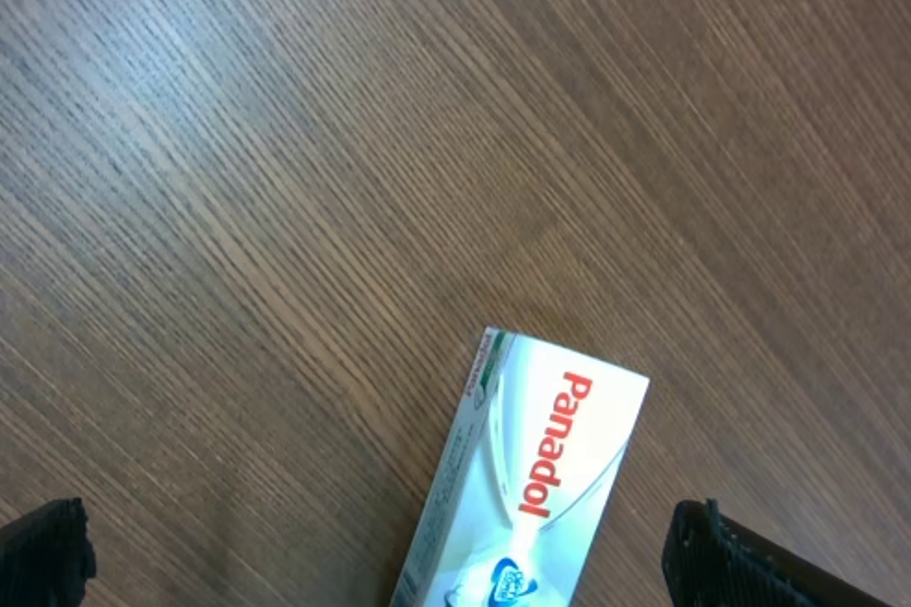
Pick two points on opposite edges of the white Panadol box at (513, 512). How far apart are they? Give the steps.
Actual span ≈ 5.5 cm
Opposite edges: (433, 485), (592, 540)
Span in the image = √((592 - 433)² + (540 - 485)²) = 168 px
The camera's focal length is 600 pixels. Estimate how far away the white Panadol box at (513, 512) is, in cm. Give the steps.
Distance = focal length × actual span / span in the image = 600 × 5.5 / 168 = 19.6 cm
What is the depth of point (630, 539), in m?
0.23
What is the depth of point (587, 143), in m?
0.21
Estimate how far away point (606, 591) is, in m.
0.23
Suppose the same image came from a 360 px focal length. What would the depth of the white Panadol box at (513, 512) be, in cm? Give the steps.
Distance = focal length × actual span / span in the image = 360 × 5.5 / 168 = 11.8 cm
